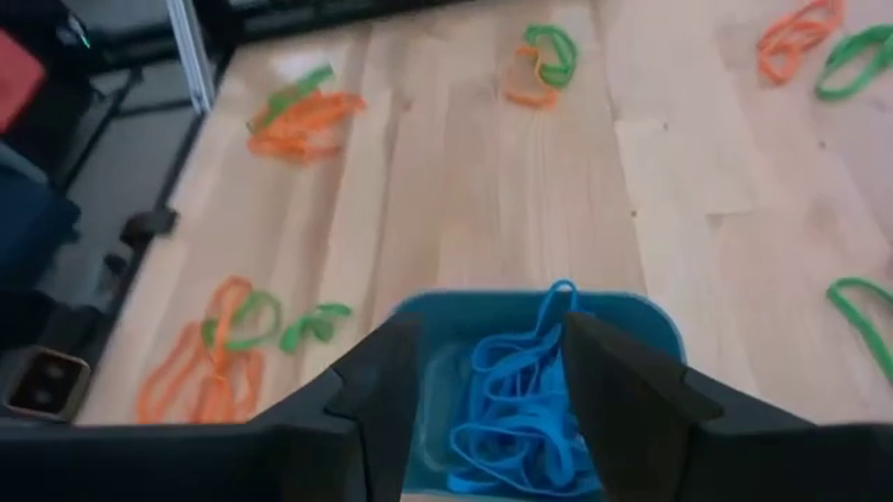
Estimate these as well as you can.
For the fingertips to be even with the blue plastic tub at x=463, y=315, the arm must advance 0.141 metres.
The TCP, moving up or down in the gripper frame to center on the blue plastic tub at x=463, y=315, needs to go 0.073 metres down.
